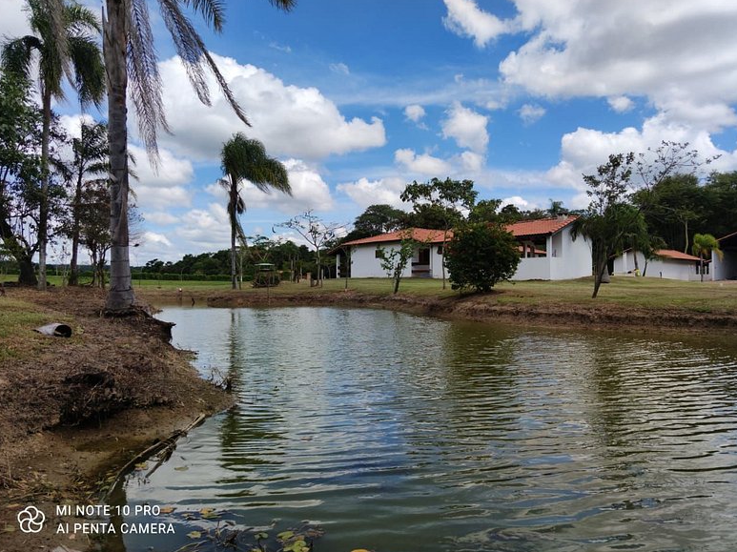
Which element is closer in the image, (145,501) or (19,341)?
(145,501)

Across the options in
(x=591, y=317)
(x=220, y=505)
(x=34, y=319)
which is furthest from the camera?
(x=591, y=317)

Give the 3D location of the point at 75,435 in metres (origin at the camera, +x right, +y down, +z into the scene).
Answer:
(-3.41, 1.86, 5.98)

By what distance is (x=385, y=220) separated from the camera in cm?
7912

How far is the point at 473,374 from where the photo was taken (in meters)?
11.3

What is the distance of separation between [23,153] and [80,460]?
17149 mm

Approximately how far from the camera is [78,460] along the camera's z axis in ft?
17.8

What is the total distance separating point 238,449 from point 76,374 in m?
2.24

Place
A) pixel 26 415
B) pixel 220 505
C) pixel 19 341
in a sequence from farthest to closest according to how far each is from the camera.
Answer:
1. pixel 19 341
2. pixel 26 415
3. pixel 220 505

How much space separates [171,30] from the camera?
39.5 feet

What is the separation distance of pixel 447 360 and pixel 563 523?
8.87 metres

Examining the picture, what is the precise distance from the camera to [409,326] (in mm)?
22357

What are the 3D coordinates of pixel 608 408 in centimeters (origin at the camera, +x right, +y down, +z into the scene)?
(385, 213, 821)

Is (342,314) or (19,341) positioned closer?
(19,341)

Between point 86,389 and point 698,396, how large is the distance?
31.6ft

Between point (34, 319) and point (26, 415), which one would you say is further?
point (34, 319)

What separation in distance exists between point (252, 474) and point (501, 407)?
4408 mm

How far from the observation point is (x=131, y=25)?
39.6 feet

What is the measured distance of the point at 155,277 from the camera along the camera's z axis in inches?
2649

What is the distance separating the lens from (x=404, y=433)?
700 cm

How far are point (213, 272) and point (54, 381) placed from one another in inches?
2827

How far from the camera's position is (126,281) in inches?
474

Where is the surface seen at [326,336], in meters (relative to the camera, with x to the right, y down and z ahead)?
(-1.52, 2.19, 18.67)
